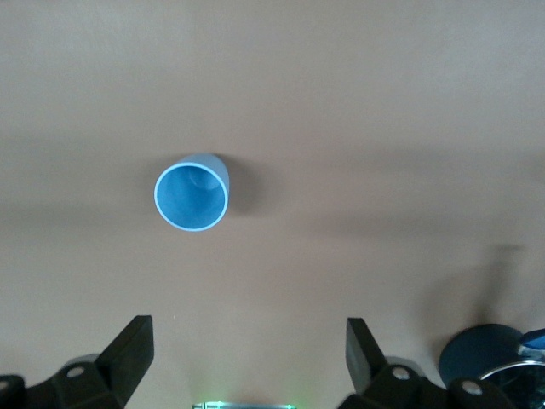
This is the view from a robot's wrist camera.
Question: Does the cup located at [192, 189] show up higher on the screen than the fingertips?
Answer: yes

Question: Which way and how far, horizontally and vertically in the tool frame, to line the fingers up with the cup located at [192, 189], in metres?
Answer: 0.097 metres left, then 0.049 metres up

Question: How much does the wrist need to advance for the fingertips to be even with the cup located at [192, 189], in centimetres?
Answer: 28.4 centimetres

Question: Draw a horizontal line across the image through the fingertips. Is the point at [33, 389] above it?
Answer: no

